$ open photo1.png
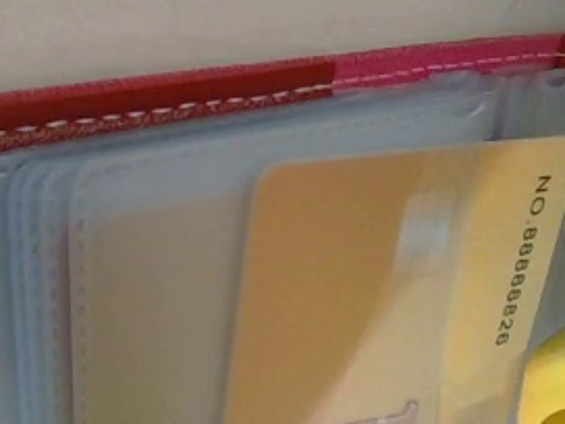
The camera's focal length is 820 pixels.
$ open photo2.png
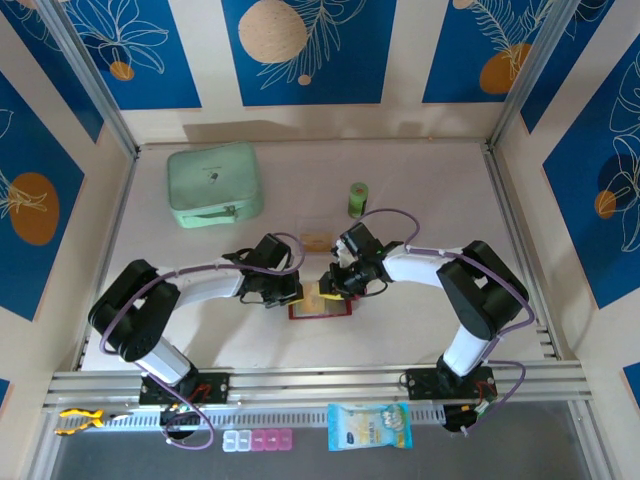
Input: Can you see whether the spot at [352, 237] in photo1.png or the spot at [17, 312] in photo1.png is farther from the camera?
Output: the spot at [352, 237] in photo1.png
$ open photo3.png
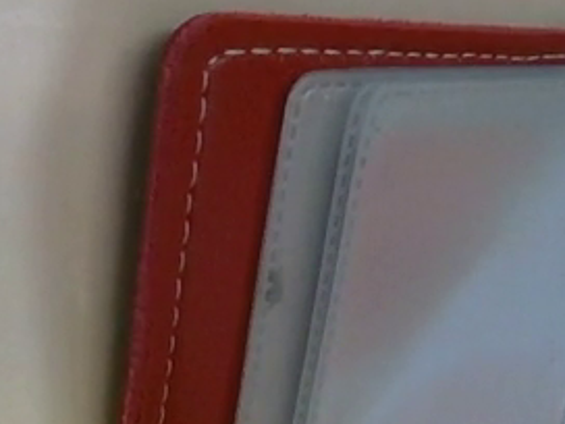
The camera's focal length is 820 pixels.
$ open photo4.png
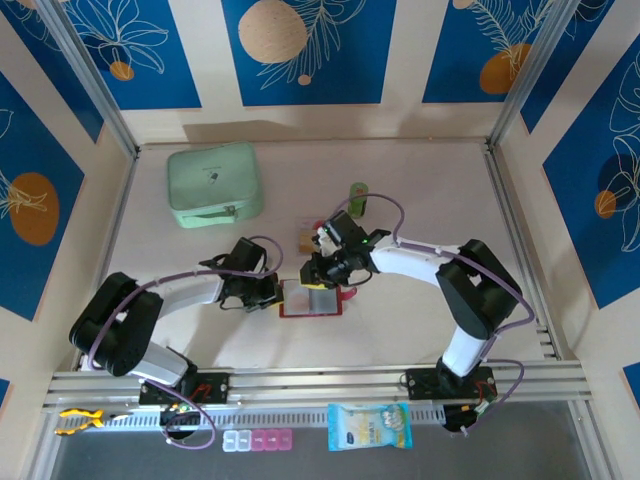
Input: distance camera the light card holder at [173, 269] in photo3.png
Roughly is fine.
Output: 3in
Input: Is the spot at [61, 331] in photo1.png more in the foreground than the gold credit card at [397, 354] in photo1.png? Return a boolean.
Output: true
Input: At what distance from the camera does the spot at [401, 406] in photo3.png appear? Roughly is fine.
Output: 4in
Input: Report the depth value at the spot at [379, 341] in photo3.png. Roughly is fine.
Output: 4in
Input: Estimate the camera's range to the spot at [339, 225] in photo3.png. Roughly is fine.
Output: 3in
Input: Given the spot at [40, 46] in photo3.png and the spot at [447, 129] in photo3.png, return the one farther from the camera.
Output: the spot at [447, 129] in photo3.png
